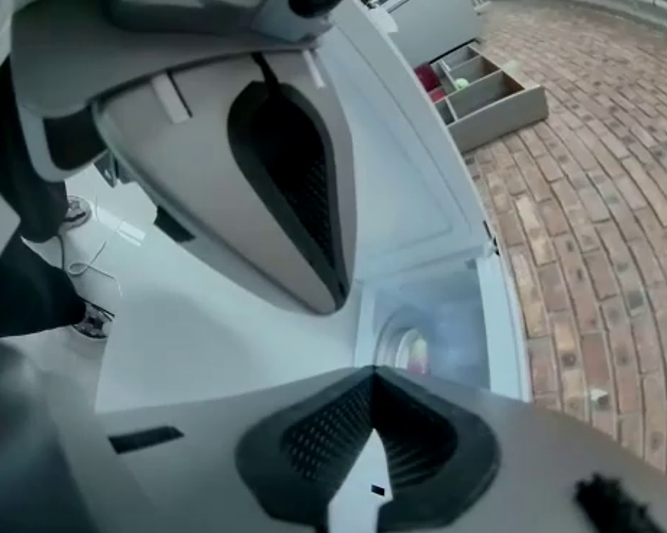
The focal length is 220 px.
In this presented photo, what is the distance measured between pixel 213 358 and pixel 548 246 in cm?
65.9

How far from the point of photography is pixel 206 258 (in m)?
0.085

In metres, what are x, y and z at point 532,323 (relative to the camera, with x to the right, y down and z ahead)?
(0.417, 0.131, 0.341)

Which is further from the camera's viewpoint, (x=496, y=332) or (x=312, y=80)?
(x=496, y=332)

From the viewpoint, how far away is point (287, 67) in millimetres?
82

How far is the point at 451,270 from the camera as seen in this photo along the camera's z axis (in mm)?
286

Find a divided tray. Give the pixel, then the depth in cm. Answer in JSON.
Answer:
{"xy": [485, 89], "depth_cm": 58.7}

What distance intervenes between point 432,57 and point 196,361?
204.9cm

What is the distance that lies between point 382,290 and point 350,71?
31.3cm

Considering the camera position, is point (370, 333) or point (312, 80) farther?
point (370, 333)

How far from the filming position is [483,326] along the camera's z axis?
0.403 m

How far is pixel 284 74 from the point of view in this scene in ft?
0.267

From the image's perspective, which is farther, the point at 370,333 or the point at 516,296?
the point at 516,296

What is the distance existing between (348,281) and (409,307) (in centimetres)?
33.4

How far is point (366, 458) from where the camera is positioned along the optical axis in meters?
0.247

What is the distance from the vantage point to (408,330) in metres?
0.384

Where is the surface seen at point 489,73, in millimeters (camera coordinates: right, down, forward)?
(674, -905, 628)

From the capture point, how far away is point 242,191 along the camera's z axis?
0.072 meters
